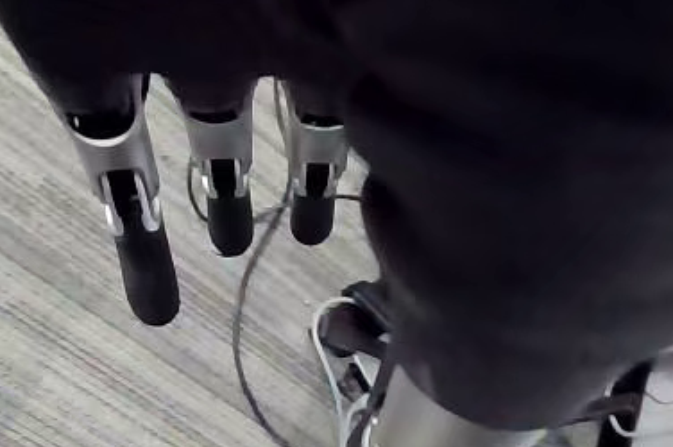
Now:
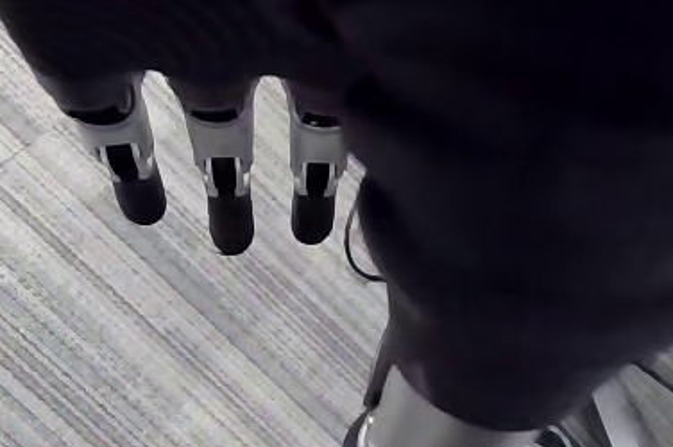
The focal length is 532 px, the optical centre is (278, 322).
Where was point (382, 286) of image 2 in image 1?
hidden
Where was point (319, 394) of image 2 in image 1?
[185, 348]
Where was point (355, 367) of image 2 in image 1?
[218, 317]
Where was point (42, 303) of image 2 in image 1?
out of view
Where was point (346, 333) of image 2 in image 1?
[207, 285]
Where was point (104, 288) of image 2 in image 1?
out of view
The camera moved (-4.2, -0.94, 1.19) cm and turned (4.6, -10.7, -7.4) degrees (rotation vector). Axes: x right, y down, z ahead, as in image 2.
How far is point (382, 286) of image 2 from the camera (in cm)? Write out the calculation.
Match in image 1: hidden, so can't triangulate
Estimated depth ≈ 64.4 cm
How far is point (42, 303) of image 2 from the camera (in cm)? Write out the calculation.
Match in image 1: out of view, so can't triangulate
Estimated depth ≈ 54.3 cm
